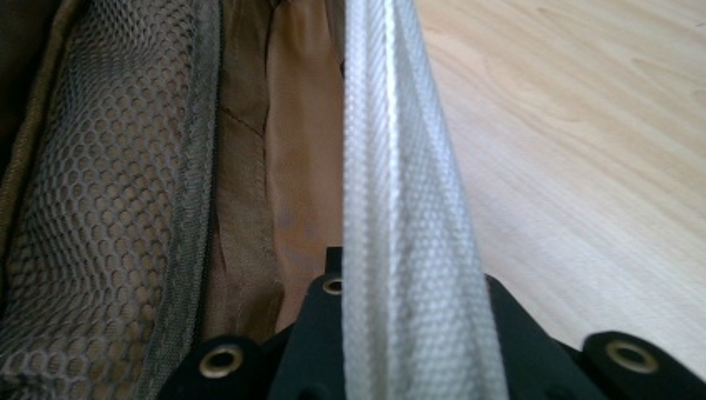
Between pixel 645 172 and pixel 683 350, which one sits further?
pixel 645 172

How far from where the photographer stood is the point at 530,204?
0.212m

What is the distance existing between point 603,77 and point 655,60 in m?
0.034

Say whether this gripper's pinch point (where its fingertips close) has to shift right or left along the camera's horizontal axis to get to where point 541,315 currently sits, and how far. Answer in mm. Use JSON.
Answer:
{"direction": "right", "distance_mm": 90}

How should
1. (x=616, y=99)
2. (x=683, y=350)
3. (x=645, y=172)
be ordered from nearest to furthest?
(x=683, y=350) → (x=645, y=172) → (x=616, y=99)

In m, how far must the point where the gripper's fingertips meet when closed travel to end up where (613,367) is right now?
0.067

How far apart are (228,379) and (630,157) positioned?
0.807ft

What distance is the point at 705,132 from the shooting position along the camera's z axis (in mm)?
210

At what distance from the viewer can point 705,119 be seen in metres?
0.213

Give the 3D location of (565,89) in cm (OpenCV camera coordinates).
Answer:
(14.1, -7.3, 23.9)

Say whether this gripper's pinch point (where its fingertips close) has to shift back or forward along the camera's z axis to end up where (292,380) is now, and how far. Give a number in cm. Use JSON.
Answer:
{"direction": "back", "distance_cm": 5.7}

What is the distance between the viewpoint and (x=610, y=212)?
0.660ft

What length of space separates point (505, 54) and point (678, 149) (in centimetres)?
12.0

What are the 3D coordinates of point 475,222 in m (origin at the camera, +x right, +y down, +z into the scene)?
(0.072, 0.013, 0.213)

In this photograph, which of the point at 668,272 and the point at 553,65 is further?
the point at 553,65

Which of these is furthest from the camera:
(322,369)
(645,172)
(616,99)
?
(616,99)

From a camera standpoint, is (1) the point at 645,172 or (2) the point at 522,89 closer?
(1) the point at 645,172

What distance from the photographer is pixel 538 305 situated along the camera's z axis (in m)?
0.189

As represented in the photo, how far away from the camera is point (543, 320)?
0.610 feet

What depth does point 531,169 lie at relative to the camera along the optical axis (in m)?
0.220

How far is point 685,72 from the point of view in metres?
0.227

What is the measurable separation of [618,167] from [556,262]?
7.1 centimetres

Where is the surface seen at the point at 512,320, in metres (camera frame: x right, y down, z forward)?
(0.030, 0.023, 0.067)

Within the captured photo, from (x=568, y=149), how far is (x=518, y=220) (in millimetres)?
58

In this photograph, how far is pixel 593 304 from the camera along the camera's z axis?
0.184 meters

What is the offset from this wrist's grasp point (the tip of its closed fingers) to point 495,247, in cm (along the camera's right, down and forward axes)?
(7.2, 2.1, 9.3)
